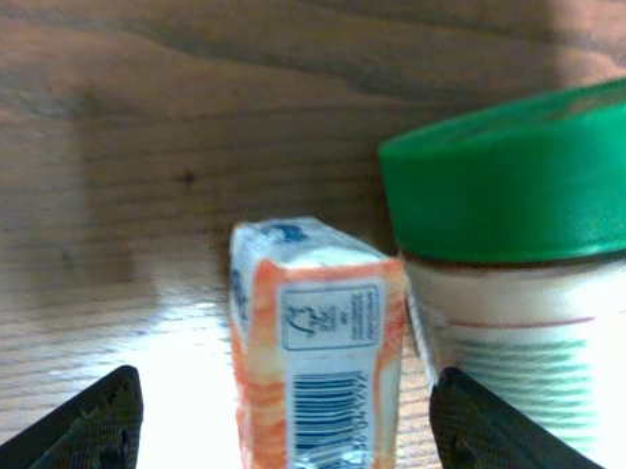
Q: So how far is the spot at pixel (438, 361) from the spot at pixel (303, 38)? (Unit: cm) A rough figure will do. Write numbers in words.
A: nine centimetres
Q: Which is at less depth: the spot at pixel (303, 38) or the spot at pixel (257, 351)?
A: the spot at pixel (257, 351)
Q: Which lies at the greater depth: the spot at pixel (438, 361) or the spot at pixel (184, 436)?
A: the spot at pixel (184, 436)
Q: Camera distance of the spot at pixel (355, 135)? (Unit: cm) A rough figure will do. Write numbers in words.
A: twelve centimetres
